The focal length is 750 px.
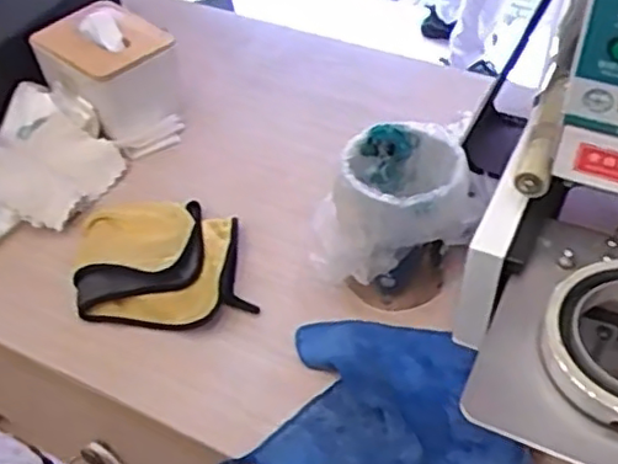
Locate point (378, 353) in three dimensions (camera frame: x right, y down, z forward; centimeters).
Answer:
(6.3, 11.0, 67.2)

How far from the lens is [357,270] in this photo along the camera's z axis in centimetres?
67.1

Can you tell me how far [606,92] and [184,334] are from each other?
1.399 ft

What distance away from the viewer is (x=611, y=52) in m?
0.437

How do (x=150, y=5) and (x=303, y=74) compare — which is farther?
(x=150, y=5)

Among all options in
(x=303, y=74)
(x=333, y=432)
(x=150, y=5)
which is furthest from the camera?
(x=150, y=5)

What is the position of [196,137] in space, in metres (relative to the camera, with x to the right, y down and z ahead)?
(-0.137, -0.115, 0.903)

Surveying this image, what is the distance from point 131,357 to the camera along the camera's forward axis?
693mm

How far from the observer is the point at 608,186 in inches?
20.40

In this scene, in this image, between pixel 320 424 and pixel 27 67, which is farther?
pixel 27 67

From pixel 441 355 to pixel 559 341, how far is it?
0.209 m

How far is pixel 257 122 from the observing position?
93.5cm

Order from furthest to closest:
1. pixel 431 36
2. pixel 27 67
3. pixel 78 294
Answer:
pixel 431 36, pixel 27 67, pixel 78 294

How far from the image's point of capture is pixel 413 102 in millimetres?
909

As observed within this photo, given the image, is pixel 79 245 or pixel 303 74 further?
pixel 303 74

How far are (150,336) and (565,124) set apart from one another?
41.9 centimetres

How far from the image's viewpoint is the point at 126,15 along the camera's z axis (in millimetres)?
916

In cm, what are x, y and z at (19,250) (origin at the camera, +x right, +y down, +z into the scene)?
(-30.1, 1.9, 77.4)

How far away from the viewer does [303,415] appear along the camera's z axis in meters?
0.639

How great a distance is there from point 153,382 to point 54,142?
35.1cm

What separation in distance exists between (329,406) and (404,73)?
1.619 feet

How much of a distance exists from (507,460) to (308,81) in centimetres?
56.8

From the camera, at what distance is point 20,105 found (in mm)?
899
